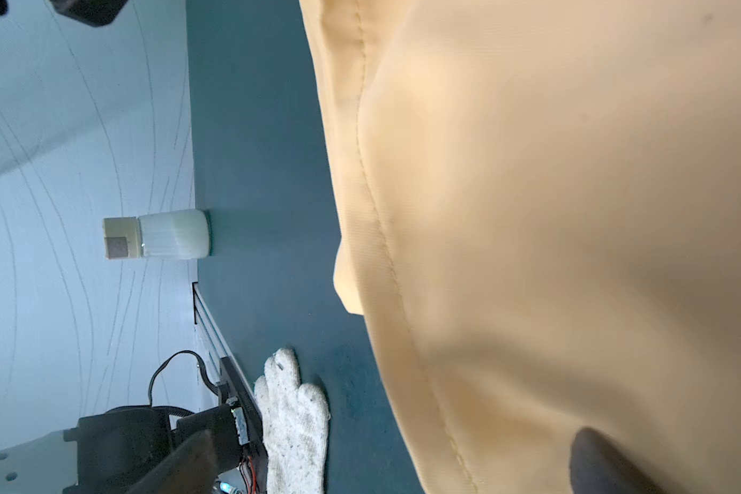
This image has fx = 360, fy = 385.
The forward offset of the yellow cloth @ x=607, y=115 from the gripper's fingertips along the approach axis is eighteen millimetres.
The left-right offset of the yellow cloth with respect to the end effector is forty-seven millimetres to the right.
